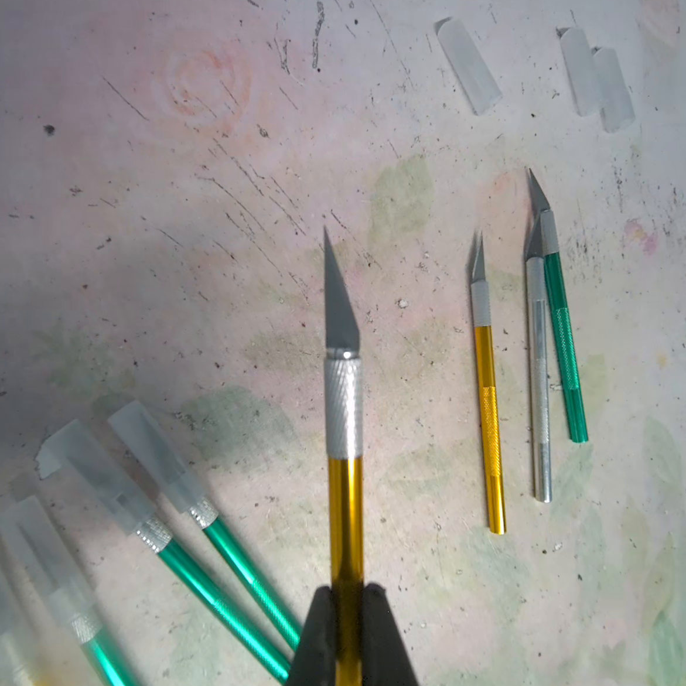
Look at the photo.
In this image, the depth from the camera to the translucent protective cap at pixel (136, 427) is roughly 13.4 cm.
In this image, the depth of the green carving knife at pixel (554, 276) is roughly 19.7 cm.
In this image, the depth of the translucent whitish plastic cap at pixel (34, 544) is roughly 12.6 cm.
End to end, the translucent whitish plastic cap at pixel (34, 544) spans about 4.0 cm.
